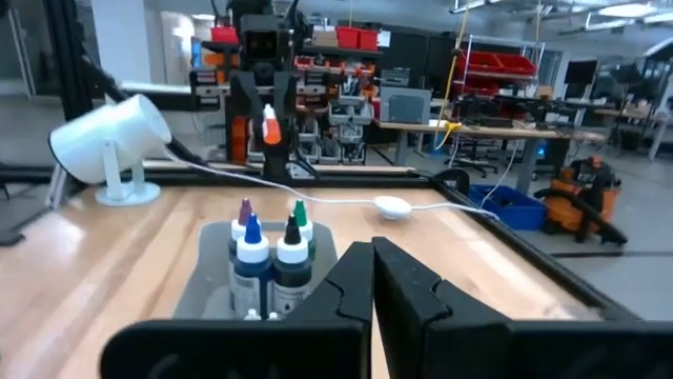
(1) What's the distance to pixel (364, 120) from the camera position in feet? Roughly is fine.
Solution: 7 feet.
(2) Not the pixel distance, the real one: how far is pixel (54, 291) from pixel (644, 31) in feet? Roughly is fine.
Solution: 21 feet.
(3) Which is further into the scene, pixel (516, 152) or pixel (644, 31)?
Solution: Pixel (644, 31).
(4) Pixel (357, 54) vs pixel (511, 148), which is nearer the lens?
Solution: Pixel (357, 54).
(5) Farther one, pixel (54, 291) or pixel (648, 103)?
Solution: Pixel (648, 103).
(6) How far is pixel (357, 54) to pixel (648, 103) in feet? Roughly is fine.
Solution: 15 feet.
